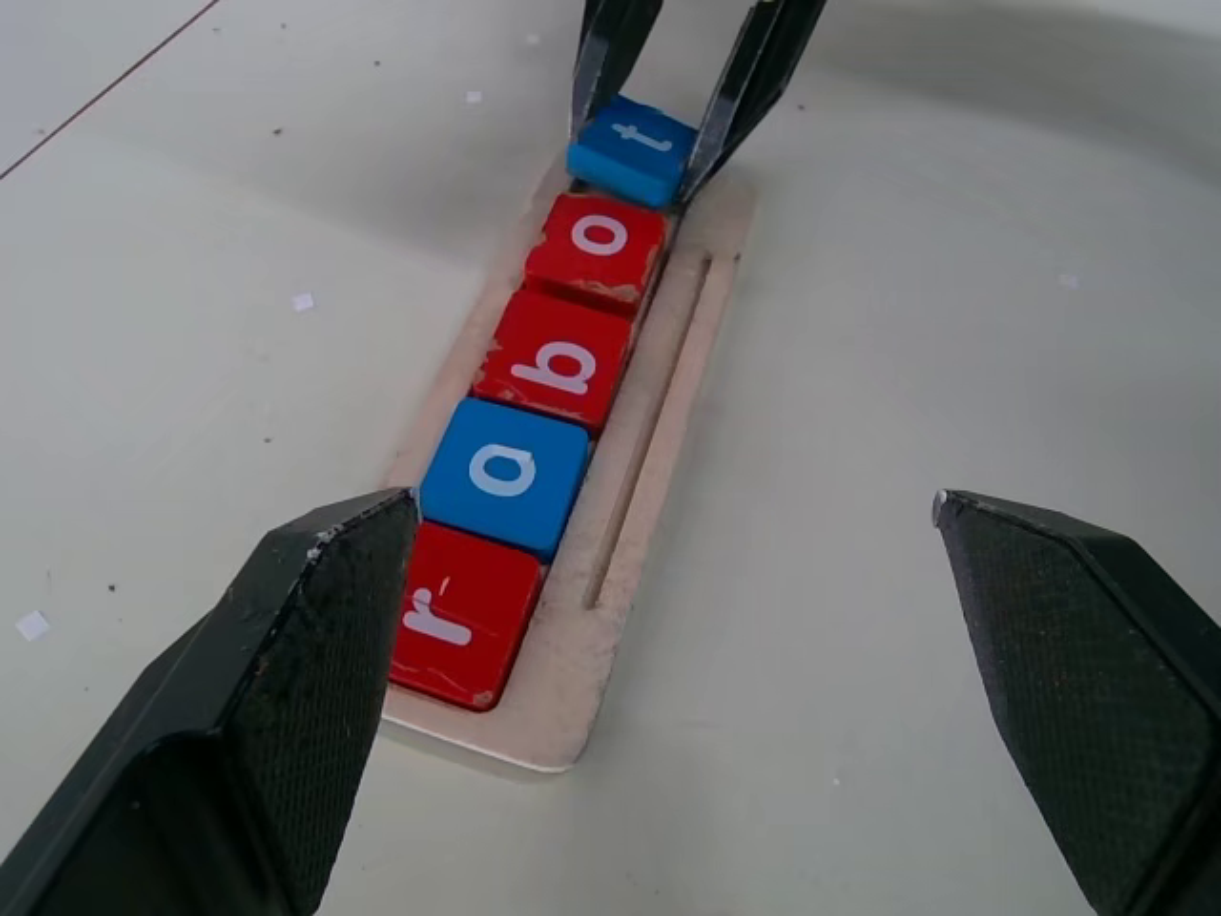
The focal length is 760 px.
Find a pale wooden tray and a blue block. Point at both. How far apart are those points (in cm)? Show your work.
Pale wooden tray: at (540, 724), depth: about 14.6 cm
Blue block: at (502, 481), depth: about 16.5 cm
Gap across the image: about 4.8 cm
Depth gap = 16.5 - 14.6 = 1.9 cm
Total distance = sqrt(gap across the image^2 + depth gap^2) = sqrt(4.8^2 + 1.9^2) = 5.2 cm
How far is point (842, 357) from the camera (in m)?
0.198
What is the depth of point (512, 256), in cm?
20.1
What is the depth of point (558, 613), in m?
0.157
